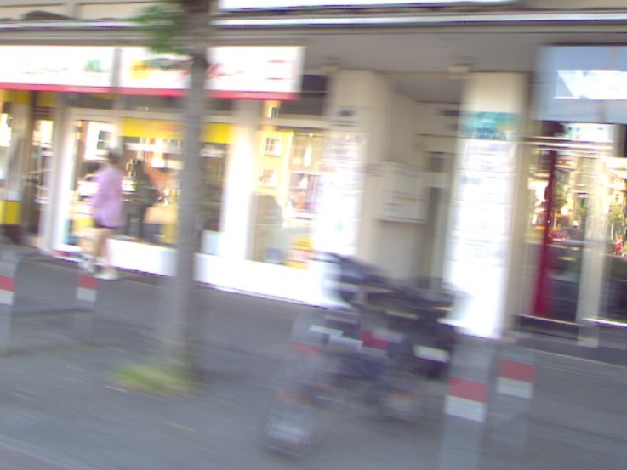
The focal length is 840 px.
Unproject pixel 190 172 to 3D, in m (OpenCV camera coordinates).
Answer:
(-0.89, -0.44, 6.13)

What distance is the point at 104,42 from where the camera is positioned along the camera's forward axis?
10742 mm

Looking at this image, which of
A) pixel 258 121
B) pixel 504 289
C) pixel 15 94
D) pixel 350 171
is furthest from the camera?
pixel 15 94

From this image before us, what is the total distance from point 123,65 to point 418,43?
375cm

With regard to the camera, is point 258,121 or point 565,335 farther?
point 258,121

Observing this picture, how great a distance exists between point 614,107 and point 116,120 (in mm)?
7745

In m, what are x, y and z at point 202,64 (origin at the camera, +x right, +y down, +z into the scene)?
(-0.80, -1.19, 6.10)

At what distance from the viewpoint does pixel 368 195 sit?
10.6 metres

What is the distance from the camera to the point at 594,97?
7347mm

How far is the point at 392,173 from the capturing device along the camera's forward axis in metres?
11.3

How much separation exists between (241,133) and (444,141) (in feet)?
10.1

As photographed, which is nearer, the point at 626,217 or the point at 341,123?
the point at 341,123

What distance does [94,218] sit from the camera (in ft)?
36.3

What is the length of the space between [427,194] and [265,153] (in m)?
2.79

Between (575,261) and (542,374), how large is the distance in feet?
23.3

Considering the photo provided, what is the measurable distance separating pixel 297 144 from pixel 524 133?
3.28 meters

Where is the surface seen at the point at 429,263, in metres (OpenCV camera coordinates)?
(1.83, 0.43, 13.24)

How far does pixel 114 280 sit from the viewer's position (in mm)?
11044

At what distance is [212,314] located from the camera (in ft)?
30.3

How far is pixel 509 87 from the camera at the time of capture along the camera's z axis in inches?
368

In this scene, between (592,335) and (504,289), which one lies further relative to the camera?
(504,289)

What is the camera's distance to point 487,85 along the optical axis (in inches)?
373

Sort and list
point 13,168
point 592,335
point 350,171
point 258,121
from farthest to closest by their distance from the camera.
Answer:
point 13,168
point 258,121
point 350,171
point 592,335
